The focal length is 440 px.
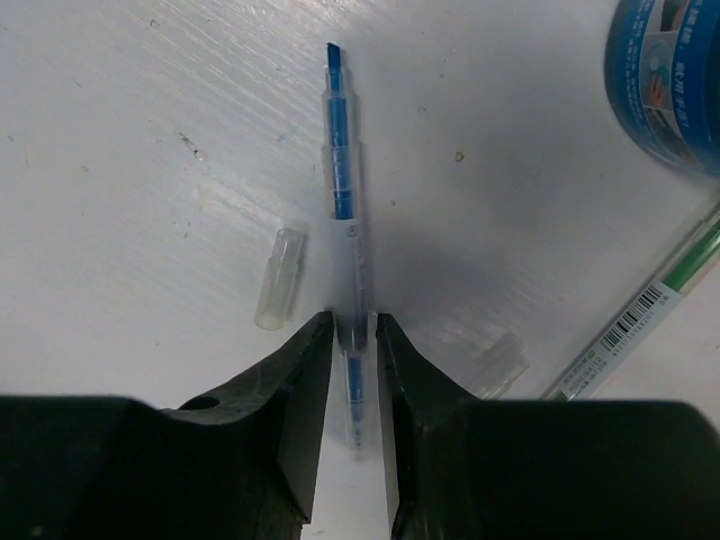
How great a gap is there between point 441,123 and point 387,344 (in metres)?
0.061

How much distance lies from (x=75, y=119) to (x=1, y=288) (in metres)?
0.071

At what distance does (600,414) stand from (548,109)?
0.103m

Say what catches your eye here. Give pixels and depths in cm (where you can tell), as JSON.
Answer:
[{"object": "thin clear pen", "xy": [343, 191]}, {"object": "green pen", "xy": [647, 309], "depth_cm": 13.8}]

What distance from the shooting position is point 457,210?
0.429ft

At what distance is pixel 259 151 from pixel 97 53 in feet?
0.160

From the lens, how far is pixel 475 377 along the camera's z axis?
157 mm

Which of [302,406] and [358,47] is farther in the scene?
[358,47]

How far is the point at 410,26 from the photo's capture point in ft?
0.361

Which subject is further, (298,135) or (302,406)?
(298,135)

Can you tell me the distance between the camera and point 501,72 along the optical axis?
114 mm

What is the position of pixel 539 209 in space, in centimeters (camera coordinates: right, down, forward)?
(5.0, -1.7, 12.9)

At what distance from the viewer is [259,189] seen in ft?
0.430

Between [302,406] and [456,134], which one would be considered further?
[456,134]

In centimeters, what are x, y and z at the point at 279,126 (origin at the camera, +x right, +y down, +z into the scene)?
(-2.5, -3.9, 12.3)

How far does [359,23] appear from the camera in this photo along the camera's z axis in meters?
0.110

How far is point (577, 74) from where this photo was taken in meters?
0.113

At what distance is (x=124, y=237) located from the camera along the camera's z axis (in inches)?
5.53
